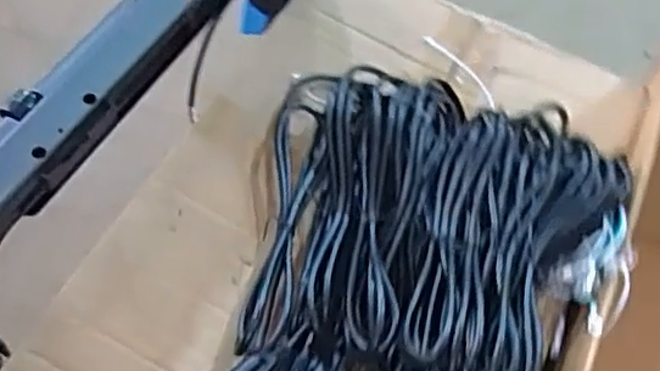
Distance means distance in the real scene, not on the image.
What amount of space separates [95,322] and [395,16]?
42.3 cm

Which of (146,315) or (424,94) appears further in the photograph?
(424,94)

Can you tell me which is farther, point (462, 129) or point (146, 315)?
point (462, 129)

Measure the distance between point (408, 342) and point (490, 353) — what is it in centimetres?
5.8

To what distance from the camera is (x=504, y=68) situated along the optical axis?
2.466ft

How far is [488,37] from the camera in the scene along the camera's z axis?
2.477 feet

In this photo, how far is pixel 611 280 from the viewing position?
0.563m

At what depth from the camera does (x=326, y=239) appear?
1.933 ft

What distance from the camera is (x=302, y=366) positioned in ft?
1.805

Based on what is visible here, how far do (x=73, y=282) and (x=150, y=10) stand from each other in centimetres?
21.5

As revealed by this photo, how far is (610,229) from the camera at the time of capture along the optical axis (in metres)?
0.589

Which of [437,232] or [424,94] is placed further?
[424,94]

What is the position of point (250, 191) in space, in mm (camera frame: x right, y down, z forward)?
(-69, 6, 659)

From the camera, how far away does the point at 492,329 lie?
1.759 ft

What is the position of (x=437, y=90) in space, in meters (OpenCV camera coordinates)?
(0.094, -0.082, 0.670)

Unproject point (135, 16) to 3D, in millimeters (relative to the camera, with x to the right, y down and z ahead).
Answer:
(-137, -119, 546)

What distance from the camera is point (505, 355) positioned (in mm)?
526

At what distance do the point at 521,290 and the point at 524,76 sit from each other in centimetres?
26.7

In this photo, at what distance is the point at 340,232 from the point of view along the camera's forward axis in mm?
597

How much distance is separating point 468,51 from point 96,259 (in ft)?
1.340

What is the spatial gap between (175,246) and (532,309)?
0.283 m
